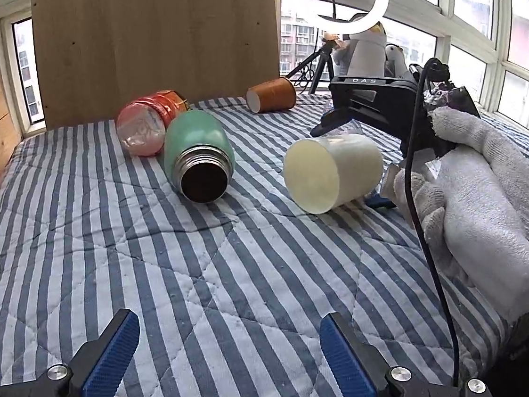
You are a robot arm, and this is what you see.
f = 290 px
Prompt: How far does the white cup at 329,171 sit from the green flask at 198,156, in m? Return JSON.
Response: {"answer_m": 0.122}

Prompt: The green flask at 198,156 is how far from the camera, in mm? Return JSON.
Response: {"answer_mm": 267}

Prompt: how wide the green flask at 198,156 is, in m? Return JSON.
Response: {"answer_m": 0.072}

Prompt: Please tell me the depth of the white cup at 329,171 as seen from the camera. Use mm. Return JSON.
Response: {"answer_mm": 246}

